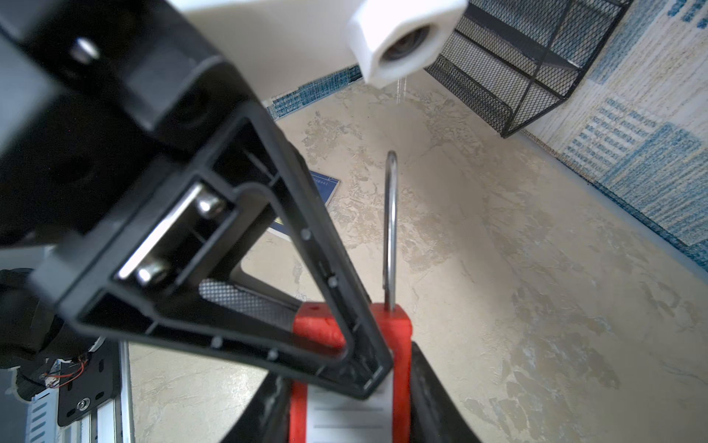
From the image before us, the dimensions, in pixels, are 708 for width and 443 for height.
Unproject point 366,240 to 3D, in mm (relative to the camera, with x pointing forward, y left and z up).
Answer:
(393, -26, -32)

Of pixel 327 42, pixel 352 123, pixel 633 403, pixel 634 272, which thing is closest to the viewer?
pixel 327 42

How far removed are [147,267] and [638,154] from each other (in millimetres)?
550

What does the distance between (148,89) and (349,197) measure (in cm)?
39.0

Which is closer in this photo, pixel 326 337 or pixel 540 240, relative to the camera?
pixel 326 337

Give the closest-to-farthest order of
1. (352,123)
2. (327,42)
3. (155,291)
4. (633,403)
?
(155,291)
(327,42)
(633,403)
(352,123)

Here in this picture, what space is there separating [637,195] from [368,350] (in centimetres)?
52.2

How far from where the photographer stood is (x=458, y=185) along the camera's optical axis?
423mm

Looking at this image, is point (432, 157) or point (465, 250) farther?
point (432, 157)

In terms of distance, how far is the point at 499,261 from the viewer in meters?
0.35

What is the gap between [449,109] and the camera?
1.679 ft

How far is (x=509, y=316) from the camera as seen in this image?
321 millimetres

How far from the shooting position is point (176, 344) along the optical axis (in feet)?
0.21

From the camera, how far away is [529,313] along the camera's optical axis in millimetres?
320

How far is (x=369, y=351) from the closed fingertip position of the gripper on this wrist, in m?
0.02

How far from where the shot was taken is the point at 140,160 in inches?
2.21

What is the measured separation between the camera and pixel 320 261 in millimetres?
72

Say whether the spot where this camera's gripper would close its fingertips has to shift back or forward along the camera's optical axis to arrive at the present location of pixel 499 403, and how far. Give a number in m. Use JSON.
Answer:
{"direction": "forward", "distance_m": 0.187}

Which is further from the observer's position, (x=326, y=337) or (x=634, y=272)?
(x=634, y=272)

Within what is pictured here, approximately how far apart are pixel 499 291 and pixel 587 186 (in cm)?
23.5

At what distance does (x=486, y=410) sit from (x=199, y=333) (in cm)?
33.5

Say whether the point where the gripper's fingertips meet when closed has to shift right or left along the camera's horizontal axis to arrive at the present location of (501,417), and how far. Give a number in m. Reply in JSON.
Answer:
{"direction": "right", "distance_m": 0.169}

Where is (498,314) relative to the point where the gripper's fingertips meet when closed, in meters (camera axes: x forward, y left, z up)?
(0.229, -0.194, -0.067)

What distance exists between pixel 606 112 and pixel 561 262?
21.8 centimetres

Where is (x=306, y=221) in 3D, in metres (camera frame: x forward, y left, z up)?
(0.068, 0.012, -0.001)

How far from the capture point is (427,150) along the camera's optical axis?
0.47 metres

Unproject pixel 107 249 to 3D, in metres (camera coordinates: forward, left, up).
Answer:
(0.057, 0.055, -0.007)
